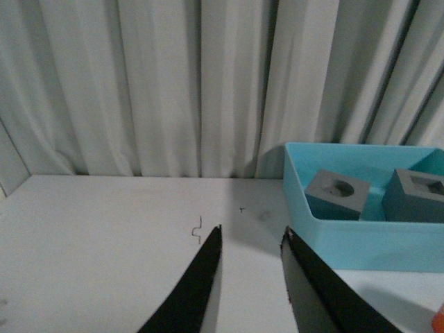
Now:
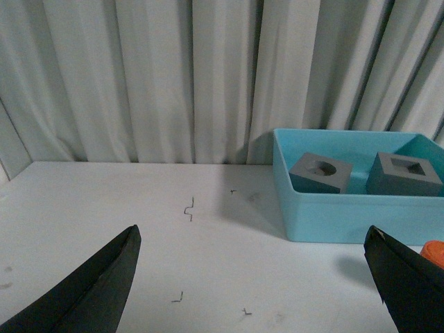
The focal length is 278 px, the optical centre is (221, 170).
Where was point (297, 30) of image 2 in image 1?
[313, 40]
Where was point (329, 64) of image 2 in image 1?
[344, 75]
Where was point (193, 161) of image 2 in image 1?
[199, 175]
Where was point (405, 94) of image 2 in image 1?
[424, 106]
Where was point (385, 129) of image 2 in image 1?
[401, 142]
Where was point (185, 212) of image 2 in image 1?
[193, 233]
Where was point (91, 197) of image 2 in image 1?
[93, 215]
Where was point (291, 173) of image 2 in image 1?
[307, 194]
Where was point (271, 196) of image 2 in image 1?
[283, 214]
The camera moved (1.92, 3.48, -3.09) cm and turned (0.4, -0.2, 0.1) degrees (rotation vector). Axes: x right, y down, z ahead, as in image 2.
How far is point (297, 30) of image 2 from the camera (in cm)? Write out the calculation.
Match in image 1: (313, 40)
Lens distortion: small
With the camera's turn undone = (313, 40) rotated by (-0.4, 0.2, -0.1) degrees = (314, 42)
Disparity in x = 314 - 297 = 17 px
Pixels from centre = 314 - 221 = 93 px
Depth = (focal length * move right - pixels from centre * move ahead) / disparity = (278 * 1.92 - 93 * (-3.09)) / 17 = (533.76 - (-287.37)) / 17 = 821.13 / 17 = 48.3 cm
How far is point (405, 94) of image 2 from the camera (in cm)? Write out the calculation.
Match in image 1: (424, 106)
Lens distortion: small
With the camera's turn undone = (424, 106) rotated by (-0.4, 0.2, -0.1) degrees = (425, 108)
Disparity in x = 425 - 405 = 20 px
Pixels from centre = 425 - 221 = 204 px
Depth = (focal length * move right - pixels from centre * move ahead) / disparity = (278 * 1.92 - 204 * (-3.09)) / 20 = (533.76 - (-630.36)) / 20 = 1164.12 / 20 = 58.2 cm
